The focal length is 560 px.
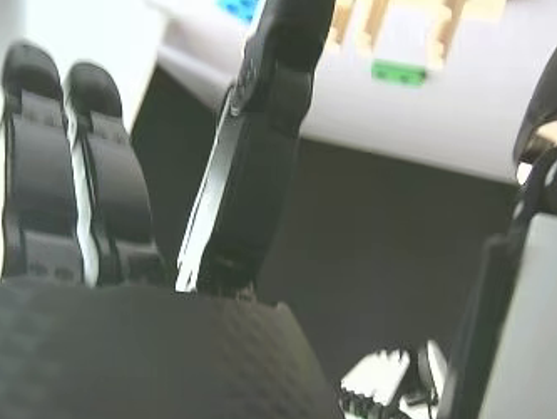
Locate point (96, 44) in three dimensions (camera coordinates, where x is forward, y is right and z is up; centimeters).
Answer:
(48.0, -15.6, 14.0)

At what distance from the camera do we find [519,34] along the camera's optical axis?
380 millimetres

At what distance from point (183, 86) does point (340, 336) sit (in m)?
0.423

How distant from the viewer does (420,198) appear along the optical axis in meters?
0.848

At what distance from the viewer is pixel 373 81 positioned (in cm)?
54.1

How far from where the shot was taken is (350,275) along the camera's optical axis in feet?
2.773

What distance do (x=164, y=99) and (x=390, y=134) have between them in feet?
0.962

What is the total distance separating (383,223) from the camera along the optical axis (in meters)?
0.848

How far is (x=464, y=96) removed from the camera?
0.516 meters

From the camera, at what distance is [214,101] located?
2.531 ft

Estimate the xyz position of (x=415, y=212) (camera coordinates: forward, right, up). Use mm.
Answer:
(847, 200, -6)

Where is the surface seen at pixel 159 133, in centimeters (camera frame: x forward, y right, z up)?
(75.6, -16.1, 10.2)

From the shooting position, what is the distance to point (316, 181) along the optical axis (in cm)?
87.0

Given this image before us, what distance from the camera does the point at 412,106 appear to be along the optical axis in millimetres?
585
